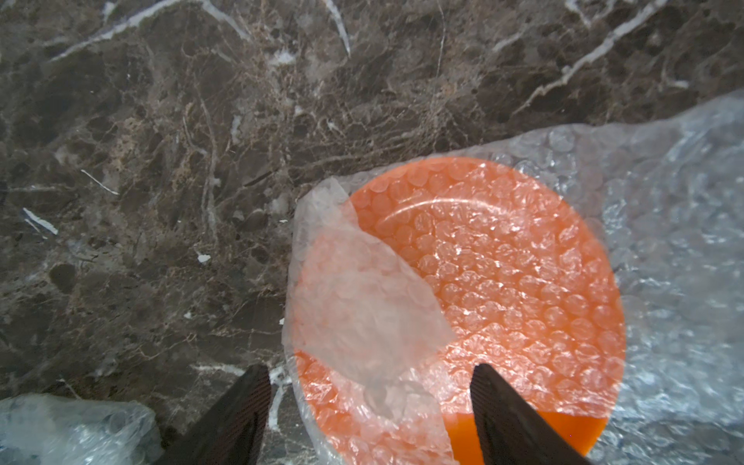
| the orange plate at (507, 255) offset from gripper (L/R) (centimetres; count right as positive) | 6.8 |
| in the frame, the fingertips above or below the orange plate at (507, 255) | below |
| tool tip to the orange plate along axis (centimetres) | 4.6 |
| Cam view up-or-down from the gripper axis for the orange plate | up |
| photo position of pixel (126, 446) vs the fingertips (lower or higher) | lower |
